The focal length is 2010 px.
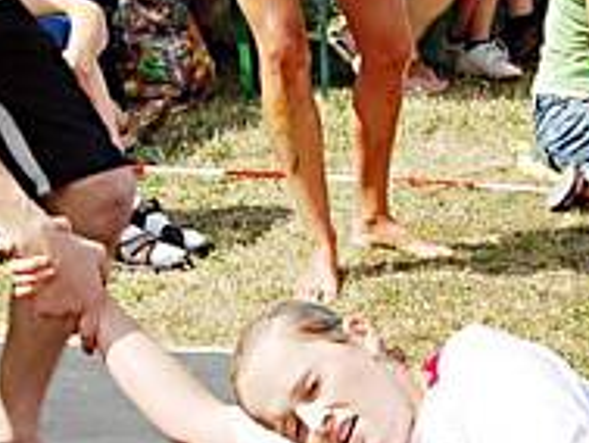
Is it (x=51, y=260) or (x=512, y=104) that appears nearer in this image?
(x=51, y=260)

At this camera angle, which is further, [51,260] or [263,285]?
[263,285]

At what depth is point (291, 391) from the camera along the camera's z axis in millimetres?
2414

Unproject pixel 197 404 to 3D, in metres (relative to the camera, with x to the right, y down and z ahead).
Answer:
(-0.13, 0.25, 2.76)

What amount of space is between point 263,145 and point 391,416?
12.8ft

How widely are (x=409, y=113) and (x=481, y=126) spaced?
280mm

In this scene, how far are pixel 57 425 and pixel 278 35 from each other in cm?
120

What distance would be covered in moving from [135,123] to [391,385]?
4.09 metres

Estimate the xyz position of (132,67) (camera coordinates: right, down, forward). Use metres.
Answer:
(-0.53, -0.51, 6.60)

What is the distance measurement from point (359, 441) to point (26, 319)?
1.17 m

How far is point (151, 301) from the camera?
4849 mm

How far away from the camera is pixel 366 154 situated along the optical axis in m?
5.10

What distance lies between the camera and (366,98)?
501cm

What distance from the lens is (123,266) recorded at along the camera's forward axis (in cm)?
509

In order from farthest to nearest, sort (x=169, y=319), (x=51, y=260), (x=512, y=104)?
(x=512, y=104) → (x=169, y=319) → (x=51, y=260)

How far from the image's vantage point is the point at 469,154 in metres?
6.19

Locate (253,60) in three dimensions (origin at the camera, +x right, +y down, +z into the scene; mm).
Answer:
(-143, -563, 7080)

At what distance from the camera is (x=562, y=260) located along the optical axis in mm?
5089

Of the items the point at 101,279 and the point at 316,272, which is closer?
the point at 101,279

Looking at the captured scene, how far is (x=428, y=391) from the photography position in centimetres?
248

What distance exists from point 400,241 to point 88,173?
1896 millimetres

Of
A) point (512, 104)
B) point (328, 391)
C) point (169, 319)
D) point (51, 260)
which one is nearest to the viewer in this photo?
point (328, 391)

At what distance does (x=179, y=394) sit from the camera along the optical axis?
2.78 metres
